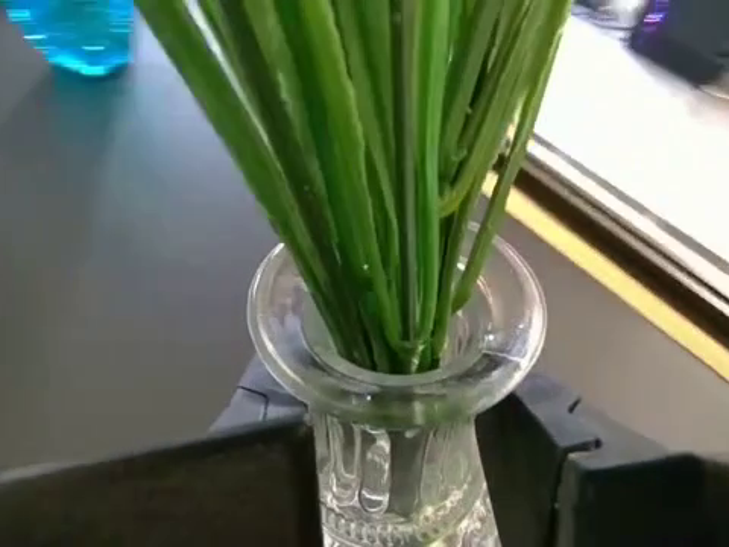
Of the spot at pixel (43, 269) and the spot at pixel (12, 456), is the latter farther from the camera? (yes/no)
no
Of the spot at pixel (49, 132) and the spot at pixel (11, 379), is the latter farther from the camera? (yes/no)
no
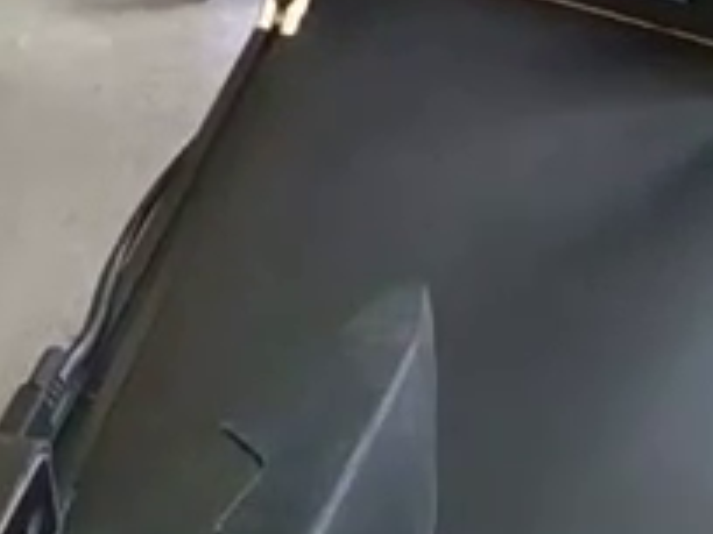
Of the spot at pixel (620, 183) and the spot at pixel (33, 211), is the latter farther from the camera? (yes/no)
yes
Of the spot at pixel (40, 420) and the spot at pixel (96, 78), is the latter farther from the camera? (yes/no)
yes
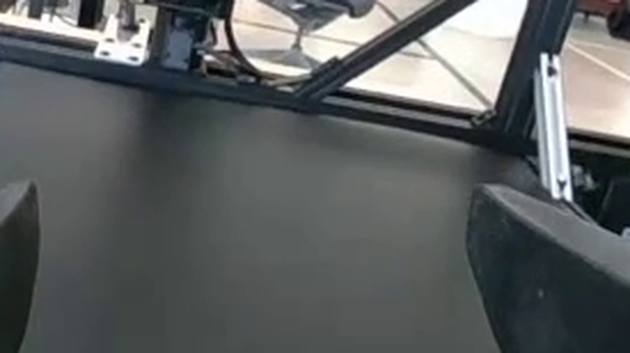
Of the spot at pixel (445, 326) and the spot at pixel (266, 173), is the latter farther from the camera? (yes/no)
yes
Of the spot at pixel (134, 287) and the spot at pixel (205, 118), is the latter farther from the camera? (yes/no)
yes
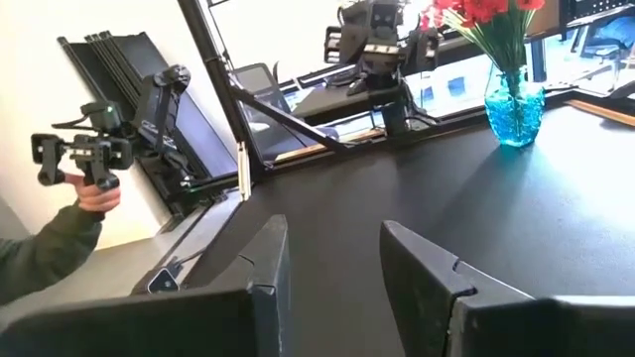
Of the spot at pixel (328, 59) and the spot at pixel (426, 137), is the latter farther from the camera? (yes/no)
yes
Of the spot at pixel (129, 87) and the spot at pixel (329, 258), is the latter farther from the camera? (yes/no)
no
